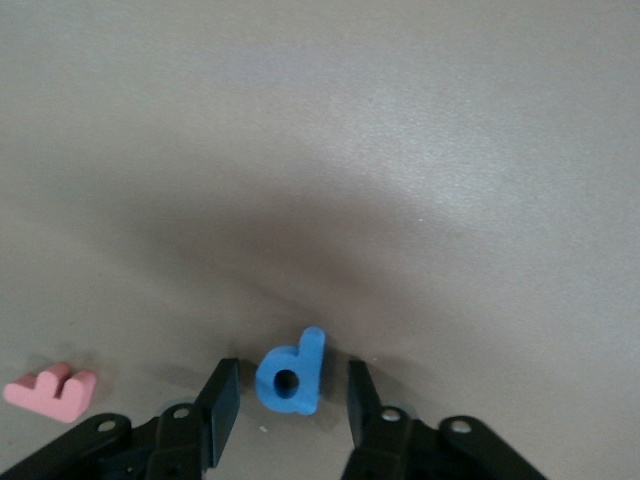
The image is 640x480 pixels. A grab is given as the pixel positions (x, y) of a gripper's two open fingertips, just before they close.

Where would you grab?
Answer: [[230, 360], [350, 370]]

